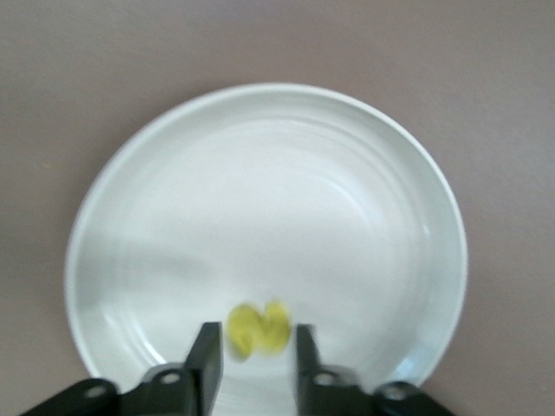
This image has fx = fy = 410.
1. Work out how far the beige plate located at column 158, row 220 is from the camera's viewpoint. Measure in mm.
about 204 millimeters
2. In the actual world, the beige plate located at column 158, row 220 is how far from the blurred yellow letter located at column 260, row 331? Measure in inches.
about 3.1 inches
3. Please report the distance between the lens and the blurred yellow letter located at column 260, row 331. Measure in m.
about 0.219 meters
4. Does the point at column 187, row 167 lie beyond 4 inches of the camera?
yes
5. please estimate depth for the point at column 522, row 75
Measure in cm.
about 22.1 centimeters
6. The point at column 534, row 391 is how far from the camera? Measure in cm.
about 26.7 centimeters
